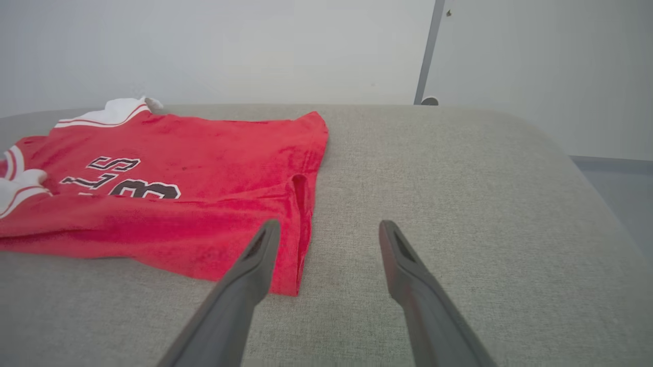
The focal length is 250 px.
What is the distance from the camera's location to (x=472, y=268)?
0.673 ft

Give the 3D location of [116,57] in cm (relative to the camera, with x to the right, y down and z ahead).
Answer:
(-47.5, -28.7, 55.1)

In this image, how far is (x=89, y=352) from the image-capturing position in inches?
6.84

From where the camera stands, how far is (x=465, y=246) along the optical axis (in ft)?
0.717

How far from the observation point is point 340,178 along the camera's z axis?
0.276 metres

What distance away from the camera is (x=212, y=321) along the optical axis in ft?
0.209

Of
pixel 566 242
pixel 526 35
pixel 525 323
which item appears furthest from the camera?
pixel 526 35

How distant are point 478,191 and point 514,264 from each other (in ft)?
0.265

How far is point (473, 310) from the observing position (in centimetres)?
18.4

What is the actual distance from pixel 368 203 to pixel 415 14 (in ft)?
1.417

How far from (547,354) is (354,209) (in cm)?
17.4

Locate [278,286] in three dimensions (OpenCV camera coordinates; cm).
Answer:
(-3.6, 7.7, 18.8)

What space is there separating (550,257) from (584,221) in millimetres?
73

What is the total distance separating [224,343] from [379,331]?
148mm

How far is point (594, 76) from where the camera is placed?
0.569 metres

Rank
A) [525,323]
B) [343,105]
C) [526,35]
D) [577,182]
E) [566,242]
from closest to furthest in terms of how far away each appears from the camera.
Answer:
[525,323]
[566,242]
[577,182]
[343,105]
[526,35]

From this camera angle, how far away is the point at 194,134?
33.4 centimetres

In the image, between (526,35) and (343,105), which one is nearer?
(343,105)

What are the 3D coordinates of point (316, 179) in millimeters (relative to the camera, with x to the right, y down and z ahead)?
(-10, -4, 275)

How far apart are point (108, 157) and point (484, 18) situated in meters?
0.726

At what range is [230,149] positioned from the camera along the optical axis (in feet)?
0.997

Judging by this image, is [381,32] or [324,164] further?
[381,32]

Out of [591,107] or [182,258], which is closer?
[182,258]
